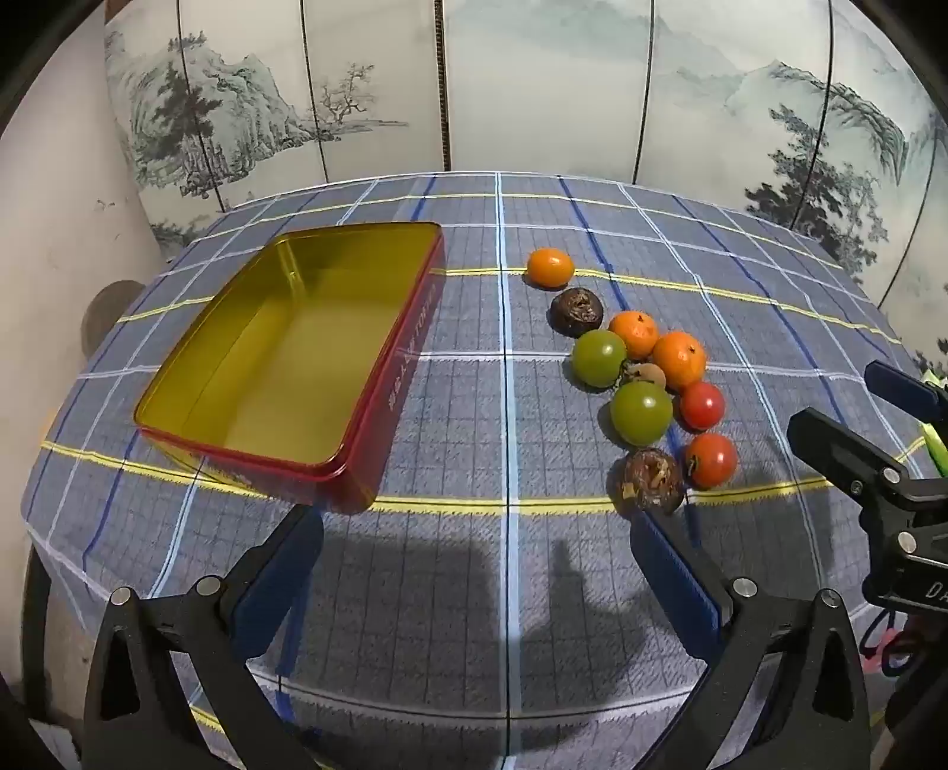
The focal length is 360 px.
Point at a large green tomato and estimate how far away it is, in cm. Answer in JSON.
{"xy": [597, 356], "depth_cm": 20.8}
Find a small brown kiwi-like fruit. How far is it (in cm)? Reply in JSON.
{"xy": [574, 308], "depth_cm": 24.8}
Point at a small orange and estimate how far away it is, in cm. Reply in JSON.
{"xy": [637, 327], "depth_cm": 22.7}
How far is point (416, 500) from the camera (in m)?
0.185
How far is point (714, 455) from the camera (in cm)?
16.5
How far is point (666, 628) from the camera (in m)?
0.133
